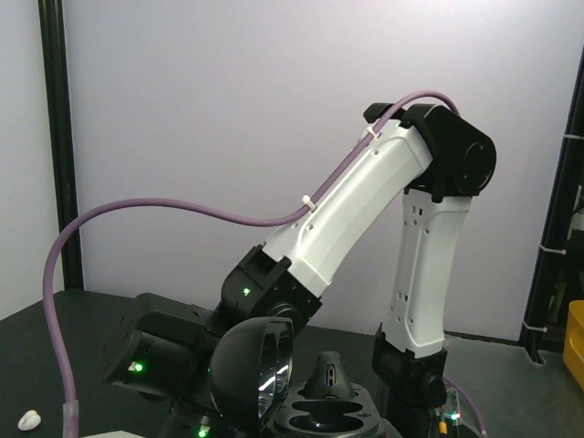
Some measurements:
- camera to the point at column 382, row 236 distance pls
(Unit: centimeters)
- The camera is 77.7 cm from the point at column 382, row 236.
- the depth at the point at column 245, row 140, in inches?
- I'd estimate 31.5 in.
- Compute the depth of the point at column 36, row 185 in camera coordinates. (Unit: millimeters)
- Looks like 854 mm.
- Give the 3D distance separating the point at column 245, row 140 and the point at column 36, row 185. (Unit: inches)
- It comes to 17.6 in.
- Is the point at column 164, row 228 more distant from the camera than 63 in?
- No.
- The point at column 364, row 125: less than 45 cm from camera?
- No.
